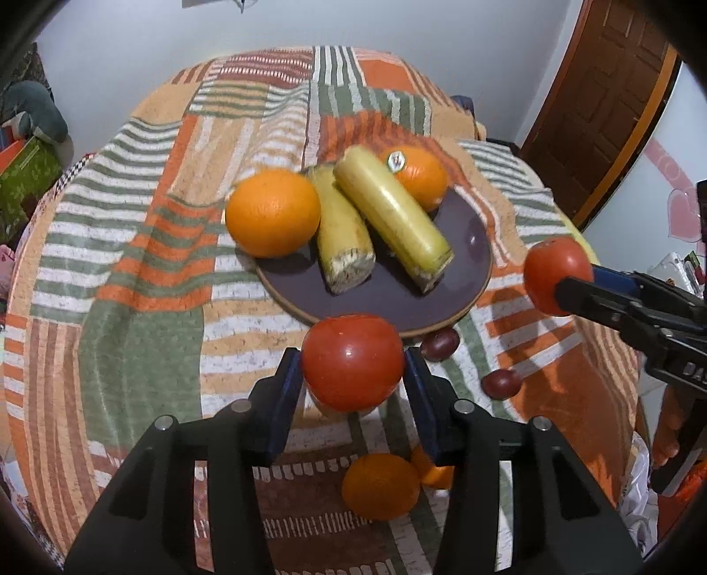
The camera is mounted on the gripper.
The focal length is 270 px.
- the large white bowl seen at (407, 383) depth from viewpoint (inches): not in view
- bananas position in the image: (393, 217)
